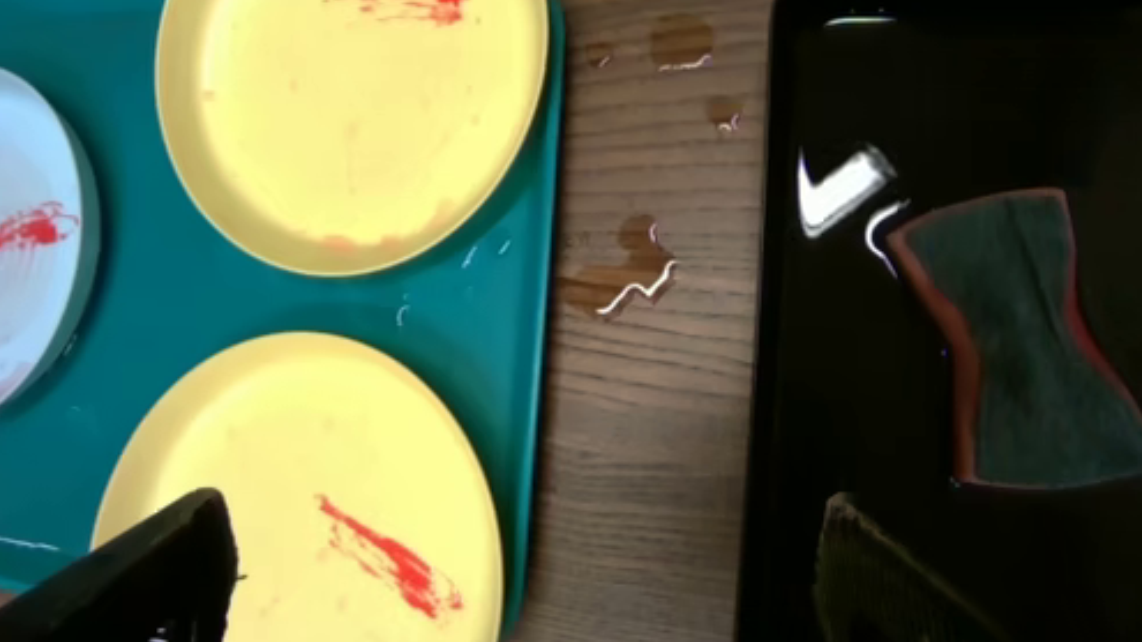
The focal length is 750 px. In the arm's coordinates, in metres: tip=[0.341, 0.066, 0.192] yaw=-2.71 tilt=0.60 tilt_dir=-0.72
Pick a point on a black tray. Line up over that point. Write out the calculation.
Black tray: pixel (1032, 61)
Going straight down, the gripper lands at: (666, 407)
Gap right in the picture ≈ 0.128 m
Gap up in the picture ≈ 0.120 m
Picture right, in the arm's axes = (cos(yaw), sin(yaw)) = (cos(-2.71), sin(-2.71)) = (-0.908, -0.418)
Picture up, in the arm's axes = (-sin(yaw), cos(yaw)) = (0.418, -0.908)
Move = gap right × picture right + gap up × picture up = 0.128 × (-0.908, -0.418) + 0.120 × (0.418, -0.908) = (-0.066, -0.162) m
Goal = tip + move = (0.341, 0.066) + (-0.066, -0.162) = (0.275, -0.096) m
Distance to move = √((-0.066)² + (-0.162)²) = 0.175 m
Already lined up (within 0.02 m)? 0.175 ≥ 0.02, so no
